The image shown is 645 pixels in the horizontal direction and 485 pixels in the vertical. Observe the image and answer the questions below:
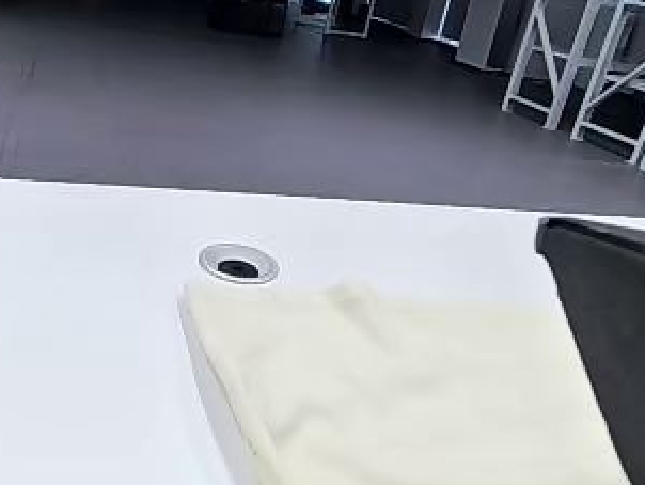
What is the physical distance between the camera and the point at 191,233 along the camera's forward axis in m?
0.53

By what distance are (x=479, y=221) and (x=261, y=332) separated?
0.35 metres

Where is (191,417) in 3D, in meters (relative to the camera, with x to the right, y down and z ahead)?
(-0.070, 0.092, 0.338)

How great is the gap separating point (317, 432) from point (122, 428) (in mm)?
102

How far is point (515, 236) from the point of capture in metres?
0.68

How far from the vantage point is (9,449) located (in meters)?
0.29

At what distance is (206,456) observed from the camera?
1.037ft

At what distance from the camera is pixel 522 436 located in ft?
1.28

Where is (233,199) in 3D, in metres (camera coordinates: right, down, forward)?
(-0.086, -0.041, 0.615)

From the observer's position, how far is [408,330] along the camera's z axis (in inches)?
18.50

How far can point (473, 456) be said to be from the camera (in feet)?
1.20

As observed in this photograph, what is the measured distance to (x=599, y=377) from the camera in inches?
3.58

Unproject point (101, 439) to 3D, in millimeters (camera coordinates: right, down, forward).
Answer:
(-108, 96, 310)

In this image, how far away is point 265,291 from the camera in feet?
1.56
